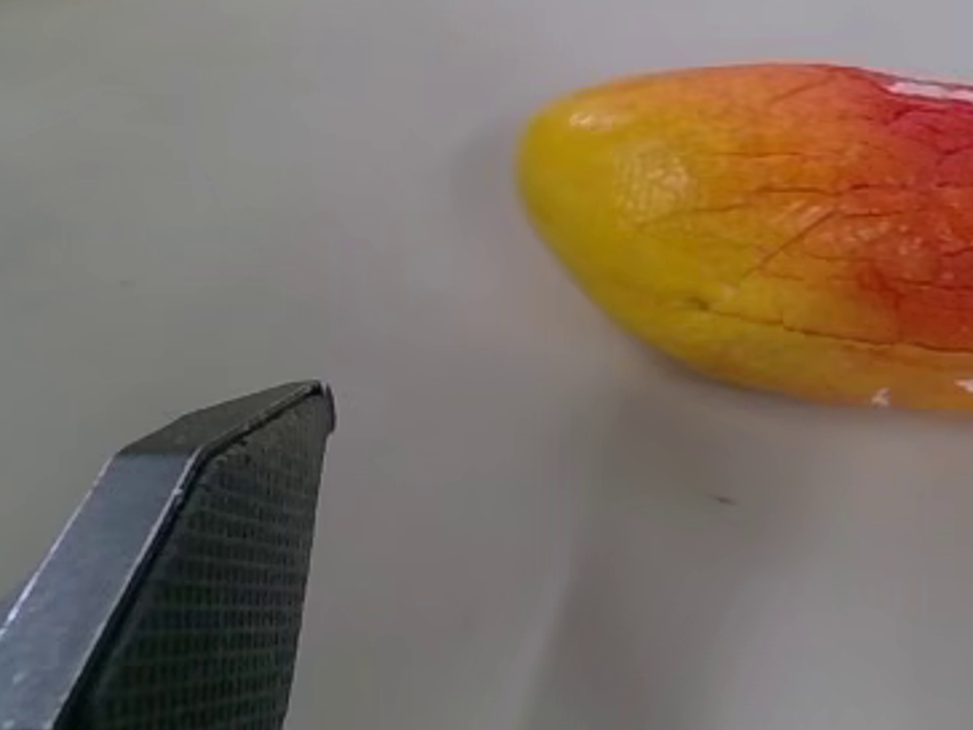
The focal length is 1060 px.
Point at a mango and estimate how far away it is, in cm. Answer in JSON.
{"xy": [880, 233], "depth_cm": 14.0}
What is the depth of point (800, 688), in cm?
13.7
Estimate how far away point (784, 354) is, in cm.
14.6
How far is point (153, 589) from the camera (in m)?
0.064
